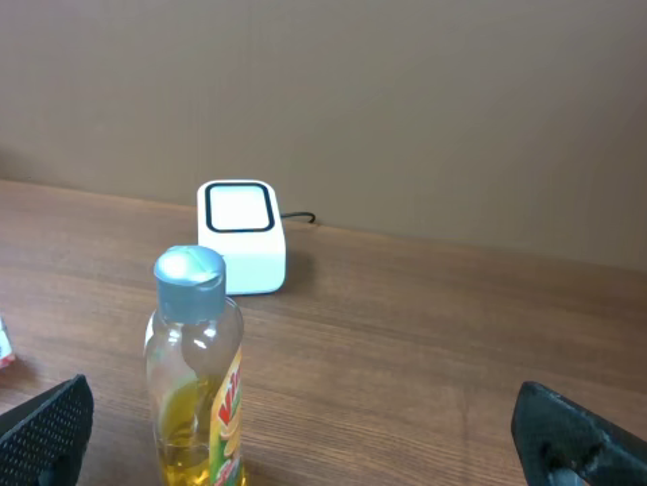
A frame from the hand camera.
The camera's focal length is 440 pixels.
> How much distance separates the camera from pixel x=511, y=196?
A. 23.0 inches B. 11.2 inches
A
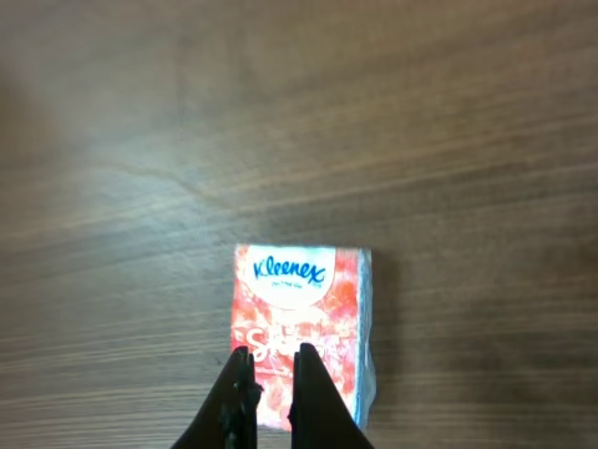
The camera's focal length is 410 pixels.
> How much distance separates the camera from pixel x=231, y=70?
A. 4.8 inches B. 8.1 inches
B
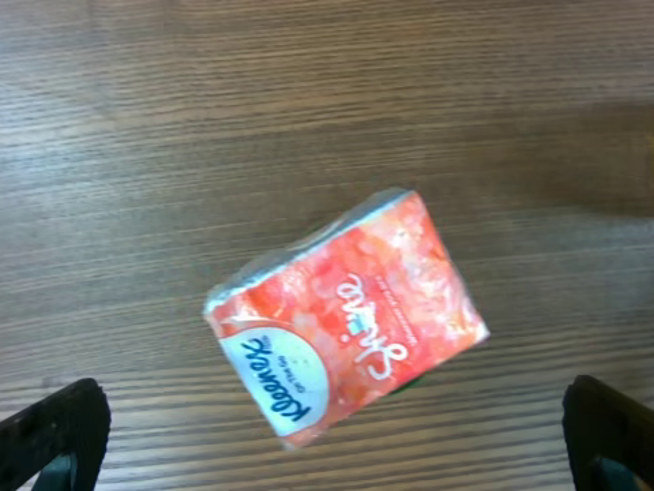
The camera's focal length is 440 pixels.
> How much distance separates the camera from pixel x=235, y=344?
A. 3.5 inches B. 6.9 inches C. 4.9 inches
C
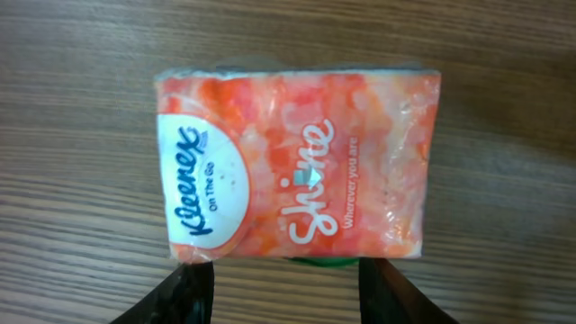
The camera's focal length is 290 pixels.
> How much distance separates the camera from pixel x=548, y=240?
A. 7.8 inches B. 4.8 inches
A
